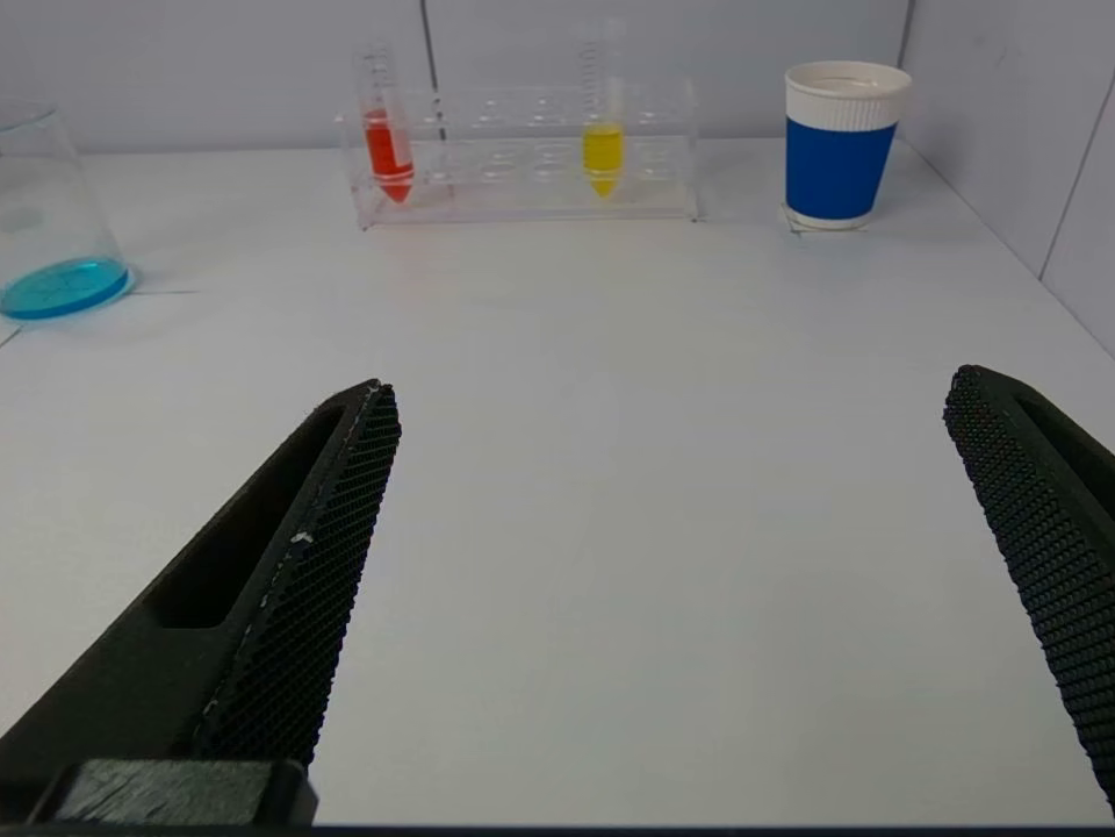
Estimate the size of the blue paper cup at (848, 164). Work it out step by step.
Real size ≈ 10.7 cm
Opposite edges: (848, 62), (848, 228)
Size in pixels = 228 − 62 = 166 px
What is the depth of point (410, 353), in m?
0.40
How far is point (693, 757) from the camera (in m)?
0.22
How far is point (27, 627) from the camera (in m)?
0.26
